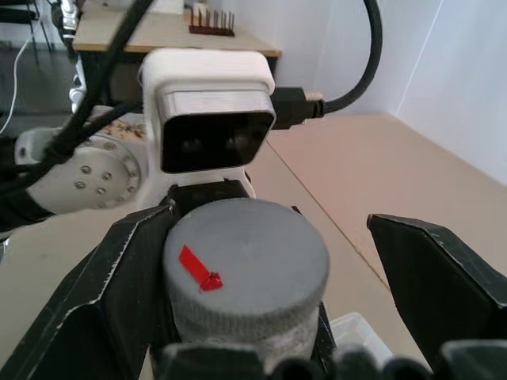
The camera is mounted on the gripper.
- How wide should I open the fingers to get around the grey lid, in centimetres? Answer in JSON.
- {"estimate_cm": 4.4}
